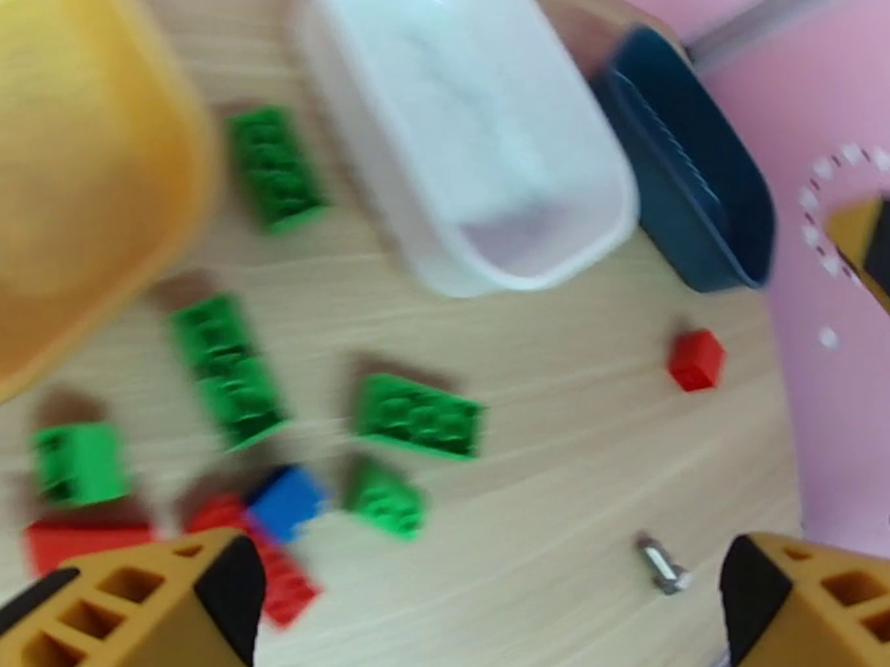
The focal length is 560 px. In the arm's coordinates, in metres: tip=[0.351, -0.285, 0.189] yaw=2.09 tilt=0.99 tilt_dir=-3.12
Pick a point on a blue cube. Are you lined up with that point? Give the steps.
Blue cube: at (288, 500)
Where the gripper would land if lowered vertically: (279, 517)
Offset right in the image ≈ 0.004 m
Offset up in the image ≈ 0.008 m
Image right, in the arm's axes = (cos(yaw), sin(yaw)) = (cos(2.09), sin(2.09)) = (-0.496, 0.868)
Image up, in the arm's axes = (-sin(yaw), cos(yaw)) = (-0.868, -0.496)
Move = offset right * image right + offset up * image up = 0.004 * (-0.496, 0.868) + 0.008 * (-0.868, -0.496) = (-0.009, 0.000) m
New position = tip + move = (0.351, -0.285) + (-0.009, 0.000) = (0.342, -0.285) m
Length of the move = sqrt((-0.009)^2 + 0.000^2) = 0.009 m
Lined up (within 0.02 m)? 0.009 < 0.02, so yes
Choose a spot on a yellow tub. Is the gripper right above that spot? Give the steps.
Yellow tub: at (87, 141)
Where the gripper would land if lowered vertically: (279, 517)
Offset right in the image ≈ -0.123 m
Offset up in the image ≈ 0.160 m
Image right, in the arm's axes = (cos(yaw), sin(yaw)) = (cos(2.09), sin(2.09)) = (-0.496, 0.868)
Image up, in the arm's axes = (-sin(yaw), cos(yaw)) = (-0.868, -0.496)
Move = offset right * image right + offset up * image up = -0.123 * (-0.496, 0.868) + 0.160 * (-0.868, -0.496) = (-0.078, -0.186) m
New position = tip + move = (0.351, -0.285) + (-0.078, -0.186) = (0.273, -0.471) m
Length of the move = sqrt((-0.078)^2 + (-0.186)^2) = 0.202 m
Lined up (within 0.02 m)? 0.202 >= 0.02, so no
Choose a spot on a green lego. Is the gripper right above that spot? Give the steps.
Green lego: at (284, 191)
Where the gripper would land if lowered vertically: (279, 517)
Offset right in the image ≈ -0.012 m
Offset up in the image ≈ 0.153 m
Image right, in the arm's axes = (cos(yaw), sin(yaw)) = (cos(2.09), sin(2.09)) = (-0.496, 0.868)
Image up, in the arm's axes = (-sin(yaw), cos(yaw)) = (-0.868, -0.496)
Move = offset right * image right + offset up * image up = -0.012 * (-0.496, 0.868) + 0.153 * (-0.868, -0.496) = (-0.127, -0.086) m
New position = tip + move = (0.351, -0.285) + (-0.127, -0.086) = (0.224, -0.371) m
Length of the move = sqrt((-0.127)^2 + (-0.086)^2) = 0.153 m
Lined up (within 0.02 m)? 0.153 >= 0.02, so no
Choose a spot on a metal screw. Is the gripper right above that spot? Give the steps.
Metal screw: at (672, 578)
Where the gripper would land if lowered vertically: (279, 517)
Offset right in the image ≈ 0.283 m
Offset up in the image ≈ -0.056 m
Image right, in the arm's axes = (cos(yaw), sin(yaw)) = (cos(2.09), sin(2.09)) = (-0.496, 0.868)
Image up, in the arm's axes = (-sin(yaw), cos(yaw)) = (-0.868, -0.496)
Move = offset right * image right + offset up * image up = 0.283 * (-0.496, 0.868) + (-0.056) * (-0.868, -0.496) = (-0.092, 0.273) m
New position = tip + move = (0.351, -0.285) + (-0.092, 0.273) = (0.259, -0.012) m
Length of the move = sqrt((-0.092)^2 + 0.273^2) = 0.288 m
Lined up (within 0.02 m)? 0.288 >= 0.02, so no
